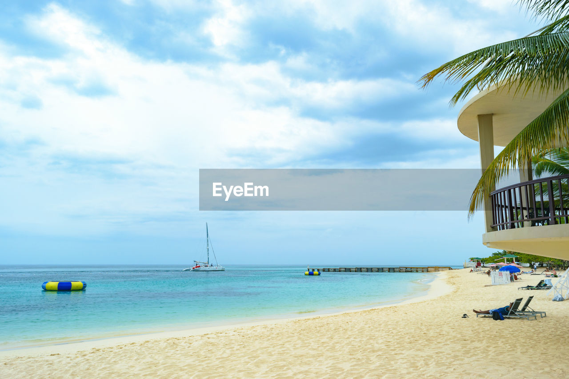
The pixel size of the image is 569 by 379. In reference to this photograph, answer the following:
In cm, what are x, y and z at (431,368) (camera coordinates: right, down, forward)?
(228, 278, 588)

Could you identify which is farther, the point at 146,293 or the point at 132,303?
the point at 146,293

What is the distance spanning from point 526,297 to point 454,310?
178 inches

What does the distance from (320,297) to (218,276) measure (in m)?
48.0

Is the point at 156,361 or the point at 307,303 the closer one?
the point at 156,361

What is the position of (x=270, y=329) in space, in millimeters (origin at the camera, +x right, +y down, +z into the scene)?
(-417, 4158, 11305)

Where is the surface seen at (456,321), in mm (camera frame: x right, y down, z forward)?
(4676, 3593, 10328)

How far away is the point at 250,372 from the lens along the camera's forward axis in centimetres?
626

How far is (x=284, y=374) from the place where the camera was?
5988mm

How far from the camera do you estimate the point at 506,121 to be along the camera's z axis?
9086 millimetres

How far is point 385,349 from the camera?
24.3 ft

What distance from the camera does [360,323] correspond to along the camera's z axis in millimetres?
11391

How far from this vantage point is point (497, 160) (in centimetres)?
527

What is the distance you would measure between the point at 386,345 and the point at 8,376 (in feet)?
23.7

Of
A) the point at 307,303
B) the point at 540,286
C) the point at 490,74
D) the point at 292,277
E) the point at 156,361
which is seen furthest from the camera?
the point at 292,277

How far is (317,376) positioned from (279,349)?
229cm

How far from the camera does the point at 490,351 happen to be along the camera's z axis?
267 inches

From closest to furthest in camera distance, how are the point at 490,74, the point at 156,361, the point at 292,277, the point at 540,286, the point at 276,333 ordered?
the point at 490,74, the point at 156,361, the point at 276,333, the point at 540,286, the point at 292,277

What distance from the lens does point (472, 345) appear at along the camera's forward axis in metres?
7.35

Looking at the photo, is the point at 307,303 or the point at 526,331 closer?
the point at 526,331

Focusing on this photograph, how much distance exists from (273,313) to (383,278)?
41335 millimetres

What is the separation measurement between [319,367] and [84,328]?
13.8m

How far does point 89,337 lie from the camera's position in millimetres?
13680
